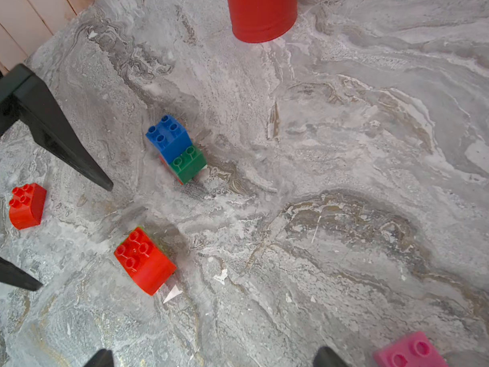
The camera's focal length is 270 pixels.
**What is the separation between the fingertips and the blue brick seen at [168, 136]? Answer in a sentence.**
I'd put it at 21.3cm.

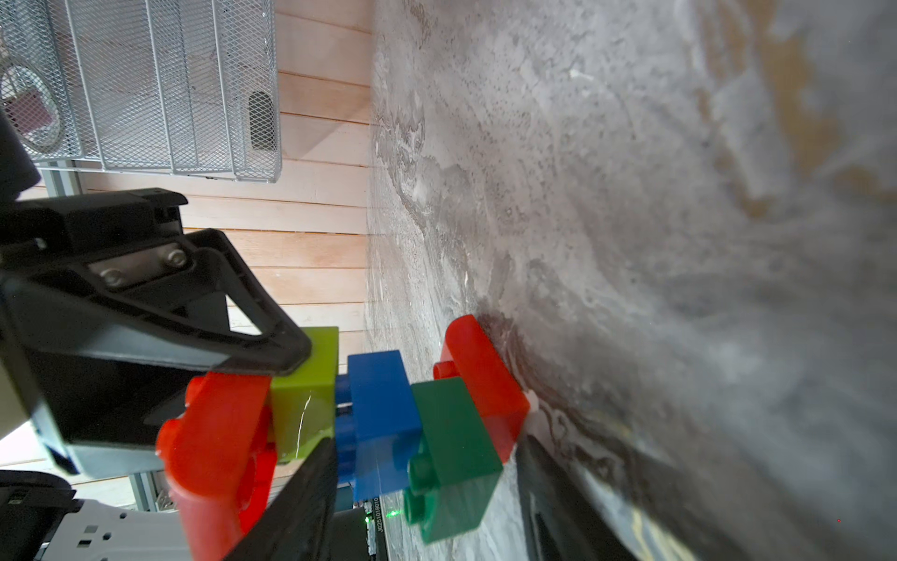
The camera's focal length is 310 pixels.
**What is the separation between the fingertips and the red lego brick seen at [471, 359]? Answer in a sentence.**
I'd put it at 3.5cm.

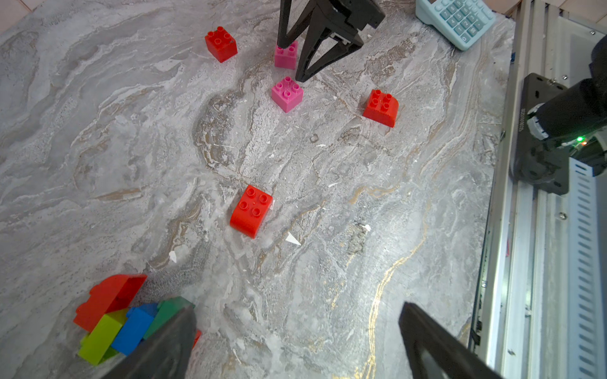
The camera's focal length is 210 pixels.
**What is the separation between the fingertips and the pink brick seen at [287, 92]? Answer in a sentence.**
I'd put it at 25.7cm.

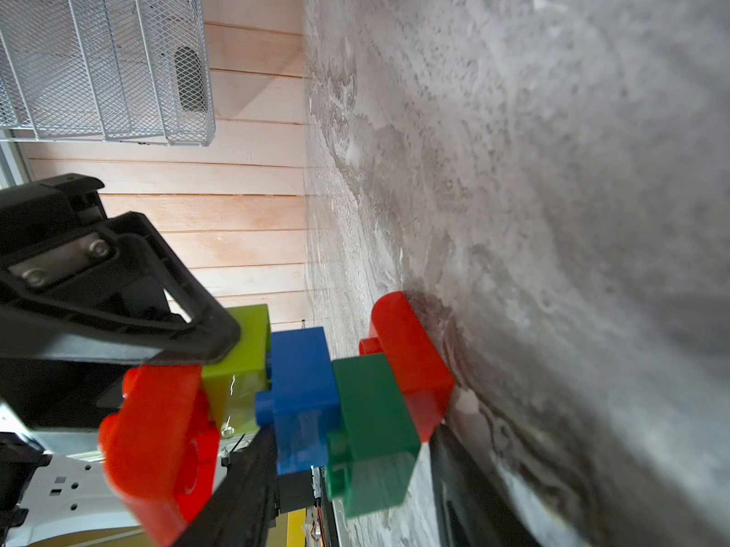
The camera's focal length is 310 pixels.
**What is the separation between the fingertips and the green brick seen at [232, 380]? Answer in a sentence.**
I'd put it at 4.3cm.

